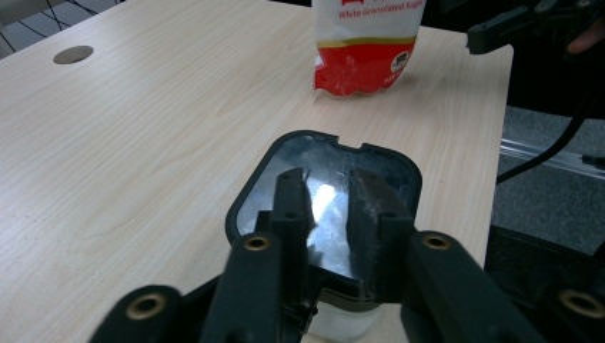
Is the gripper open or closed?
The gripper is open, with a gap between its fingers.
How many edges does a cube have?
A cube has 12 edges.
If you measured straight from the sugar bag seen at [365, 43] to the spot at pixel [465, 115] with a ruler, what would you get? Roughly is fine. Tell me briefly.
Somewhere around 12 cm.
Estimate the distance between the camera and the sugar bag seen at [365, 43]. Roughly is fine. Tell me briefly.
27 cm.
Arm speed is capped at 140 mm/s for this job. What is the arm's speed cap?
The arm's speed is capped at 140 mm/s.
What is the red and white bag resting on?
The red and white bag is on the table.
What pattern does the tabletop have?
Light wood grain
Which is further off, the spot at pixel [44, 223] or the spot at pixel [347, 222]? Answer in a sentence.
The spot at pixel [44, 223] is farther.
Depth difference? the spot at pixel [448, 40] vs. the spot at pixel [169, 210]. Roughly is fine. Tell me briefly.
Something like 16 cm.
